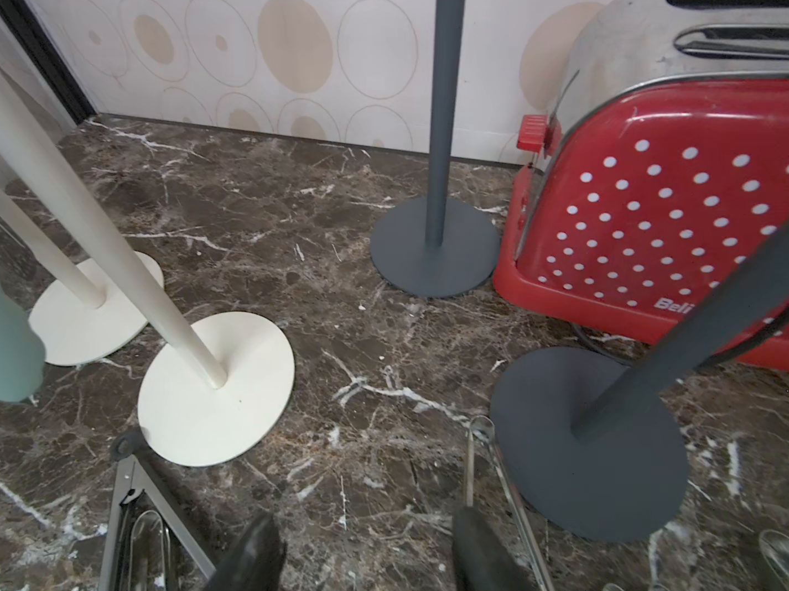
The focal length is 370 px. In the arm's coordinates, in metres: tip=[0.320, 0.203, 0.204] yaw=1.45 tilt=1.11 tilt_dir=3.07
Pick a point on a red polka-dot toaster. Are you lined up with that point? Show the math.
Red polka-dot toaster: at (697, 130)
Where the gripper would land if it went straight down: (392, 583)
Offset right in the image ~ 0.177 m
Offset up in the image ~ 0.181 m
Image right, in the arm's axes = (cos(yaw), sin(yaw)) = (cos(1.45), sin(1.45)) = (0.121, 0.993)
Image up, in the arm's axes = (-sin(yaw), cos(yaw)) = (-0.993, 0.121)
Move = offset right * image right + offset up * image up = 0.177 * (0.121, 0.993) + 0.181 * (-0.993, 0.121) = (-0.158, 0.198) m
New position = tip + move = (0.320, 0.203) + (-0.158, 0.198) = (0.162, 0.401) m
Distance to move = sqrt((-0.158)**2 + 0.198**2) = 0.253 m
Lined up (within 0.02 m)? 0.253 >= 0.02, so no
